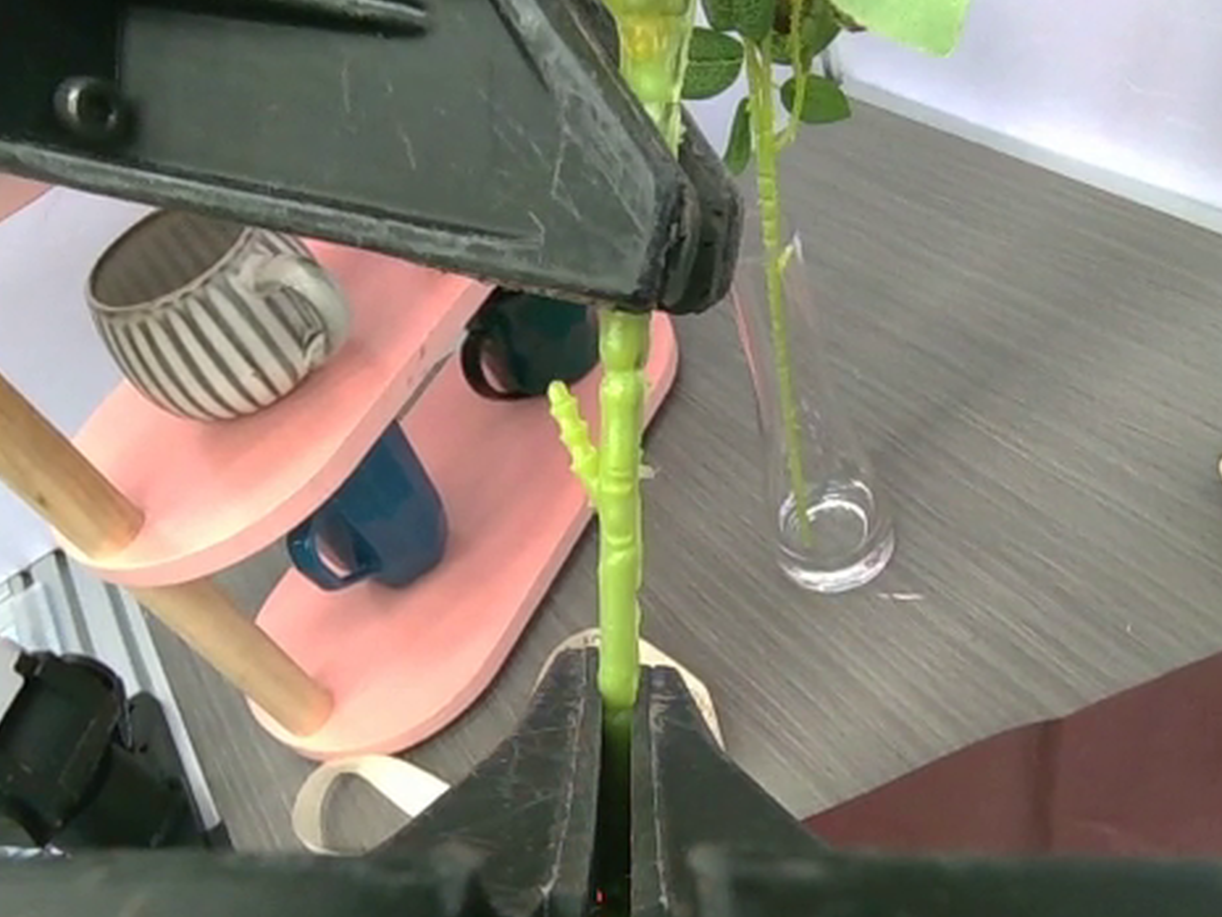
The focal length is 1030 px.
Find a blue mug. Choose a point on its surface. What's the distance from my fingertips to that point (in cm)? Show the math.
Where the fingertips would meet: pixel (618, 685), depth ≈ 14.9 cm
Blue mug: pixel (379, 529), depth ≈ 57.8 cm
Ahead = object depth − fingertip depth = 57.8 − 14.9 = 42.9 cm
Right of the fingertips ≈ -14.2 cm
Down from the fingertips ≈ -3.6 cm
Straight-line distance = √(ahead² + right² + down²) = √(42.9² + (-14.2)² + (-3.6)²) = 45.3 cm
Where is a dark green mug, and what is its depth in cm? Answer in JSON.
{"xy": [524, 340], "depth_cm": 64.9}
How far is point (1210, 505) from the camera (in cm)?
52.5
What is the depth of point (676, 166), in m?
0.103
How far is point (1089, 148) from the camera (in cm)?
73.6
